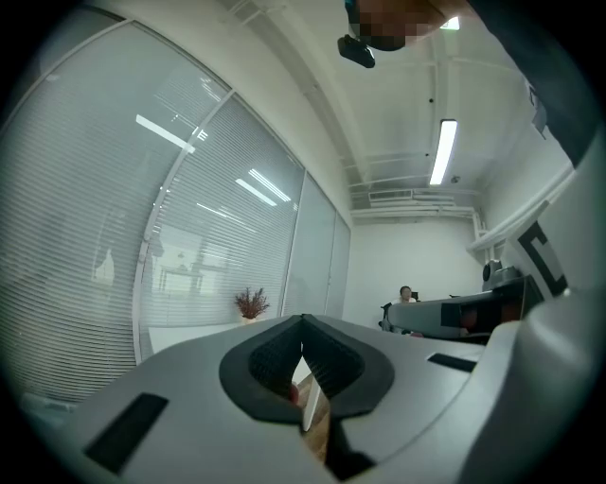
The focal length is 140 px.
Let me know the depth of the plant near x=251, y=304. 2.7 ft.
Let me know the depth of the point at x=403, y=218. 9.6 ft.
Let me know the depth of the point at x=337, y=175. 8.2 ft.
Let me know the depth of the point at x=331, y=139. 7.5 ft.
